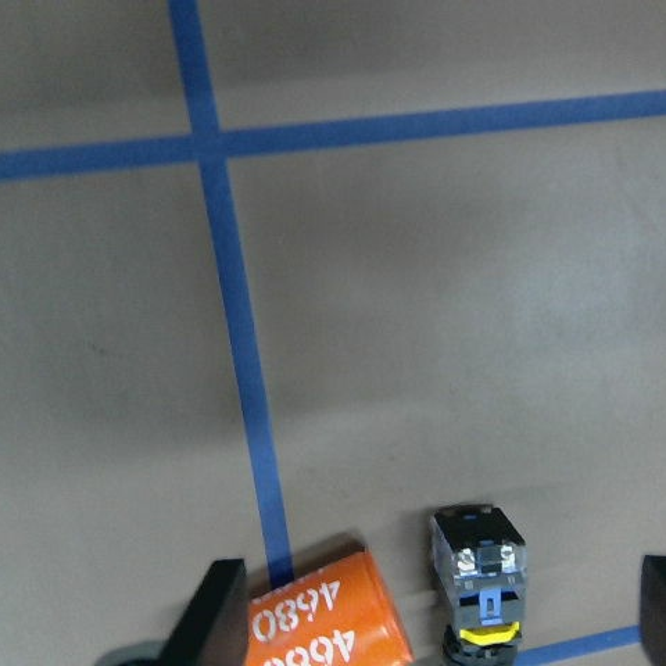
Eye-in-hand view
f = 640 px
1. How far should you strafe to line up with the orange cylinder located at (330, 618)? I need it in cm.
left 3.6 cm
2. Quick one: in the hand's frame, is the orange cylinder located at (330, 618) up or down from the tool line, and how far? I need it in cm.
down 5.0 cm
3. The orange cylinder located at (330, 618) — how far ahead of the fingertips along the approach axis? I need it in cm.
6.4 cm
